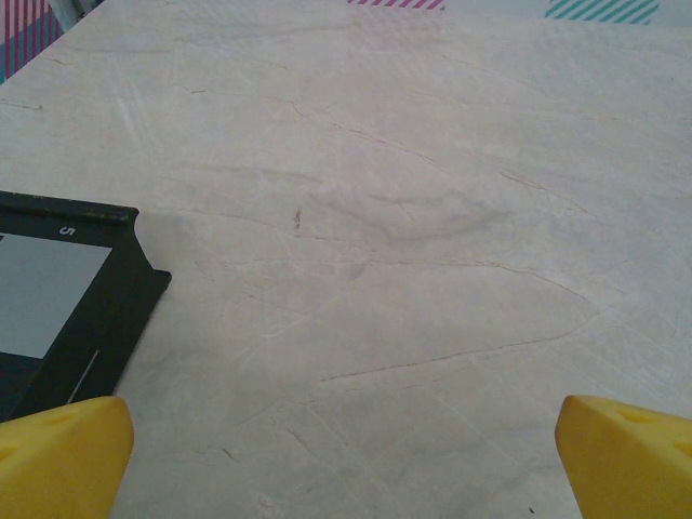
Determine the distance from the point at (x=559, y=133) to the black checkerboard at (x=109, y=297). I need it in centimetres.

25.2

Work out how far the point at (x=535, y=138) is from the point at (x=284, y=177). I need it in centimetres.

14.9

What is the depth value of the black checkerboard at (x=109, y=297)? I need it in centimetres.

14.4

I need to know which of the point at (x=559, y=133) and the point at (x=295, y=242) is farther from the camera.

point at (x=559, y=133)

